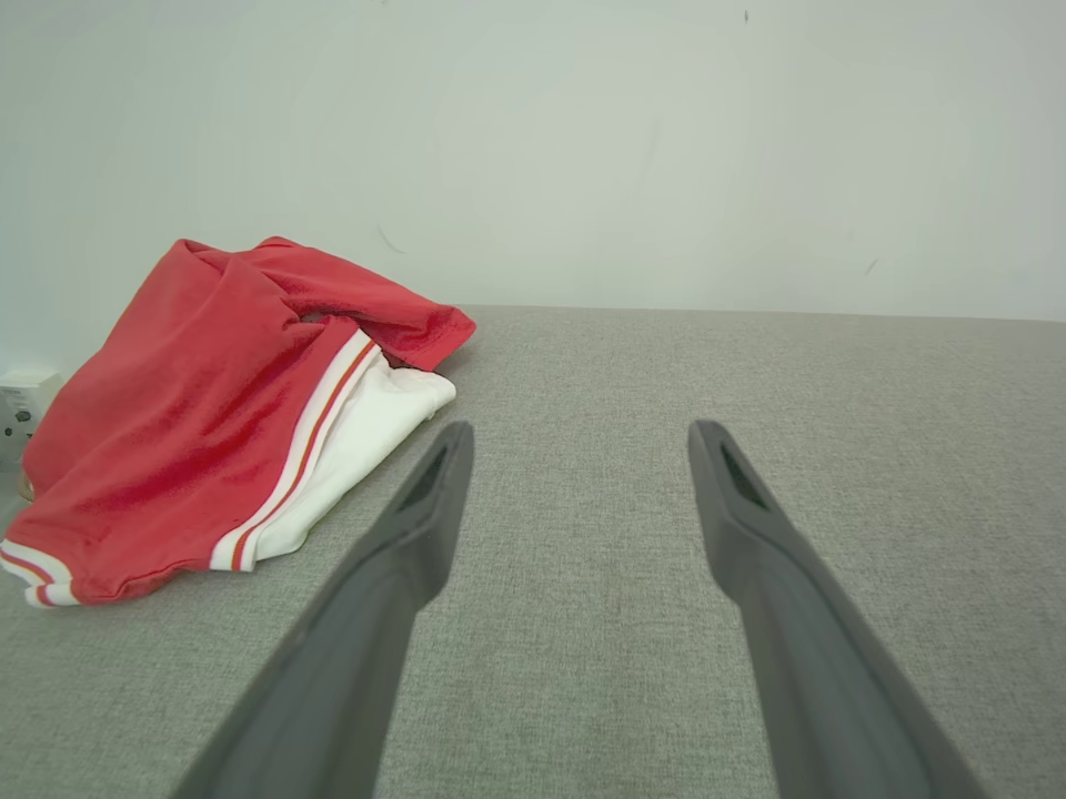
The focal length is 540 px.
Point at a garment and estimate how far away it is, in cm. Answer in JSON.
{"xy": [195, 444], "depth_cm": 26.1}
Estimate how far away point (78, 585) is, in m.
0.219
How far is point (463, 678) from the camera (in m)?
0.196
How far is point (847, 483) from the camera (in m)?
0.262
